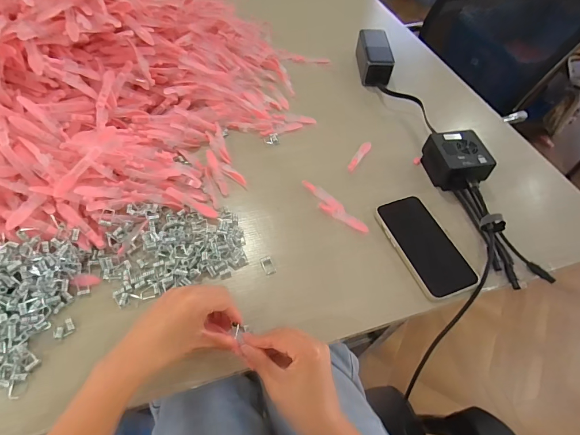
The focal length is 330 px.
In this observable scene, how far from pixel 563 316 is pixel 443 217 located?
1064 mm

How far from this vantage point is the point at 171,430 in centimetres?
37.0

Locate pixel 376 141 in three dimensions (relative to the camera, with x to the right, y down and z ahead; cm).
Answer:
(14.4, -12.6, 54.7)

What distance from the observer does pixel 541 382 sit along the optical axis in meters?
1.072

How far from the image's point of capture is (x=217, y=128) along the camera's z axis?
540 mm

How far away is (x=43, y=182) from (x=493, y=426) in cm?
66.7

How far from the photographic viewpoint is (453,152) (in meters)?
0.474

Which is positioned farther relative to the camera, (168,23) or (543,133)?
(543,133)

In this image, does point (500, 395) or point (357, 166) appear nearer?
point (357, 166)

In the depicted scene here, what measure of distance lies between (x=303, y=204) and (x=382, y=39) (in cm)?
40.9

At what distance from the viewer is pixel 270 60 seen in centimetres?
66.0

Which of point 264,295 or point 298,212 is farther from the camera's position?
point 298,212

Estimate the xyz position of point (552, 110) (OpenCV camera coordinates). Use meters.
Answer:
(1.217, -0.499, 1.541)

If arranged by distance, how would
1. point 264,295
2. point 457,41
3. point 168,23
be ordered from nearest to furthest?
point 264,295, point 168,23, point 457,41

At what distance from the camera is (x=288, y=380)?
0.983 feet

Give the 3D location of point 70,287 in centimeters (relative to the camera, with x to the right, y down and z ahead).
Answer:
(-25.8, 8.3, 38.2)

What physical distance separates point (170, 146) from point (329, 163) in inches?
9.90

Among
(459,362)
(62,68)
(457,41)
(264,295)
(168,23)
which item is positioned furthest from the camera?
(457,41)

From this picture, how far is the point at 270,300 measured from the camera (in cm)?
39.2

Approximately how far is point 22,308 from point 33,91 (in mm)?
295

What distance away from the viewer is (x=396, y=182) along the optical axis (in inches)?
19.78

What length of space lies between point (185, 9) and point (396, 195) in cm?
48.9

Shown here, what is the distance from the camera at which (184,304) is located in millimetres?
310
